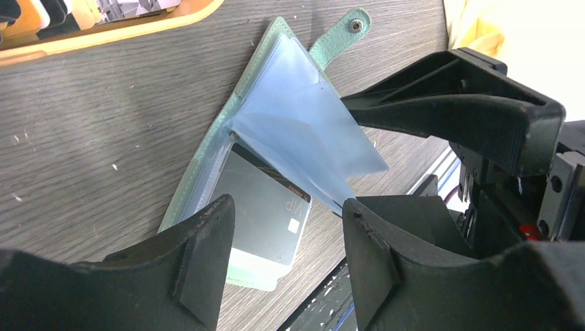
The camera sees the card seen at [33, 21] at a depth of 9 cm.
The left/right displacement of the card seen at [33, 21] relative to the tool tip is 7 cm to the left.
